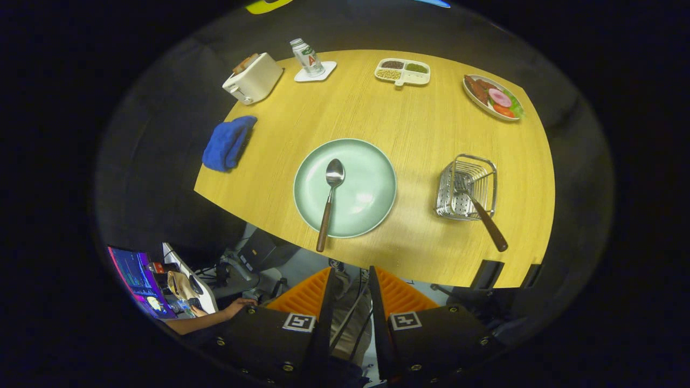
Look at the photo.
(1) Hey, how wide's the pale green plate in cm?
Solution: 21.0
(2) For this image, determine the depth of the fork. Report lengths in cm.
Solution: 19.0
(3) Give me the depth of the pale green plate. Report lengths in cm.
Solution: 34.1
